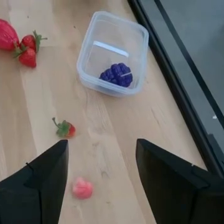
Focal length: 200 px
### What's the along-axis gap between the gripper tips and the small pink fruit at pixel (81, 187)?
142 mm.

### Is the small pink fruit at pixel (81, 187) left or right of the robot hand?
Left.

